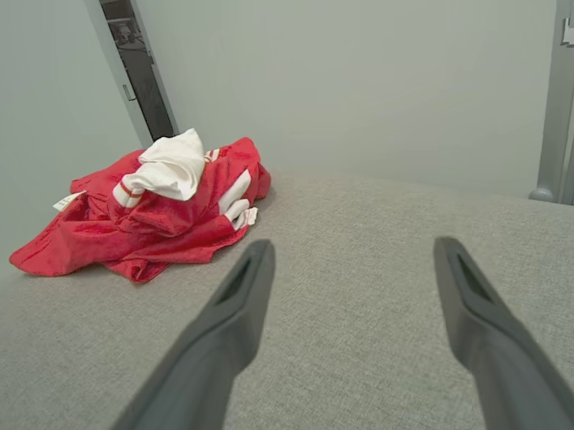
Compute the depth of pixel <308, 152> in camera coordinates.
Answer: 92.5 cm.
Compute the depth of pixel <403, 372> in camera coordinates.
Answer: 22.7 cm.
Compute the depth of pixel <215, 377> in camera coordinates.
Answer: 7.4 cm.
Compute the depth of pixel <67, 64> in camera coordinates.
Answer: 81.8 cm.
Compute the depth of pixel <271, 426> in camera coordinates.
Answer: 22.3 cm.
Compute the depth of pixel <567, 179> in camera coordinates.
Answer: 59.4 cm.
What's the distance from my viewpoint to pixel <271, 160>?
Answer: Around 101.0 cm.
